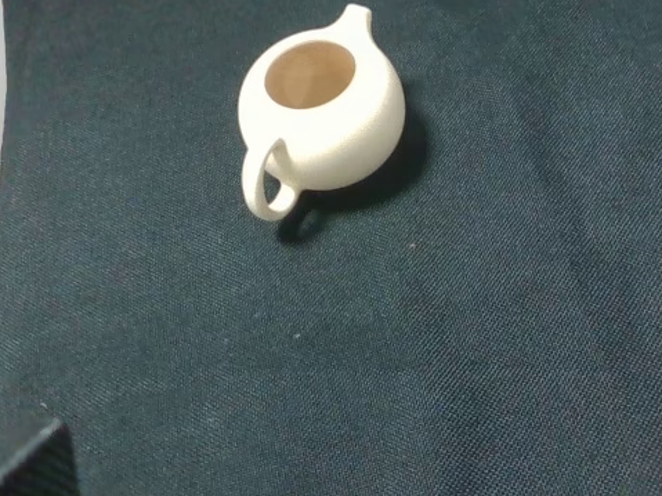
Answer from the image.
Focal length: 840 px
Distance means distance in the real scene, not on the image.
pixel <389, 100>–pixel <243, 203> distance	0.101 m
distance pixel <485, 29> to pixel <11, 417>	0.337 m
3D distance between pixel <371, 362> and pixel <64, 232>	0.198 m
pixel <11, 417> depth	0.422 m
